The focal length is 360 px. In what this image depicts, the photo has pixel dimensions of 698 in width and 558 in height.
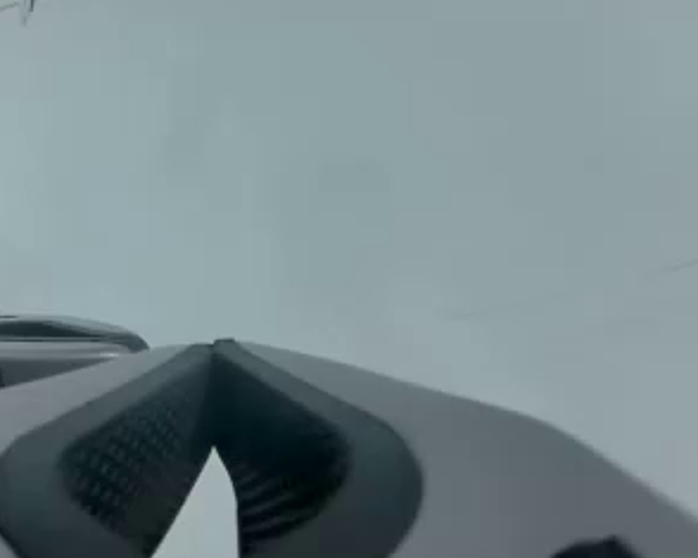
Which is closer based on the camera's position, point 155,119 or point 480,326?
point 155,119

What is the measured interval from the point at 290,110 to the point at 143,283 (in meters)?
0.559

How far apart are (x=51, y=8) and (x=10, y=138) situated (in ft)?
1.512

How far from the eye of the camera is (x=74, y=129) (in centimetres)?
69.2

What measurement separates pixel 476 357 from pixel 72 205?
1068 millimetres

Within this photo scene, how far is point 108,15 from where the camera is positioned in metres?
0.665

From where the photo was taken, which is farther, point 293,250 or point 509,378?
point 509,378

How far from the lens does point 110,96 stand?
0.701 m

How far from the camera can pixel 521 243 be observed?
3.029 feet

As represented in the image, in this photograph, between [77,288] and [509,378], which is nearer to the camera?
[77,288]

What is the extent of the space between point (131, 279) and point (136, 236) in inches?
4.22

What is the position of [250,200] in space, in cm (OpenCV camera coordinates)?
(-22.1, -17.6, 80.1)

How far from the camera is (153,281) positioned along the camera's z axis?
2.553 feet

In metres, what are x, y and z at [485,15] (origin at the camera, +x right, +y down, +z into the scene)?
(0.440, -0.682, 0.872)

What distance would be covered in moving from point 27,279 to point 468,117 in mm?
1234

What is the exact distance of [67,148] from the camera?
27.33 inches

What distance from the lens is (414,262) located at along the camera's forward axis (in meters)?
0.878

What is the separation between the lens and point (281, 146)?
0.802 meters

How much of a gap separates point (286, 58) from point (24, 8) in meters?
0.908

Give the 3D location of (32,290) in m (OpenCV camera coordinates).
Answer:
(-0.804, 0.088, 0.718)

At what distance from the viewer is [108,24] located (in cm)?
66.9
